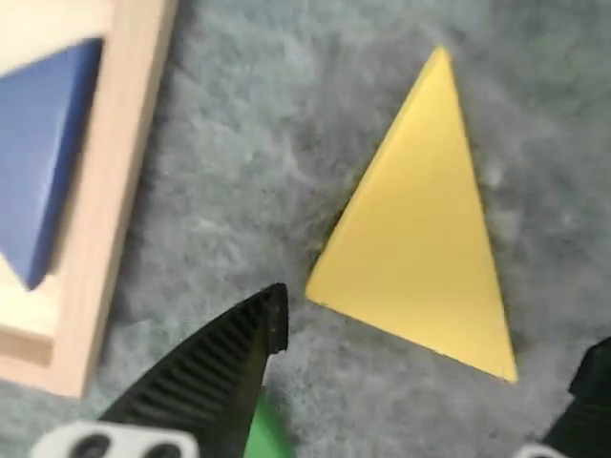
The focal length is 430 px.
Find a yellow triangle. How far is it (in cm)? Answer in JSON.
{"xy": [420, 230], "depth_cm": 11.3}
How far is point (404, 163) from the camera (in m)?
0.107
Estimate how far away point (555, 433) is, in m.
0.076
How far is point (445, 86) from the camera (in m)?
0.100
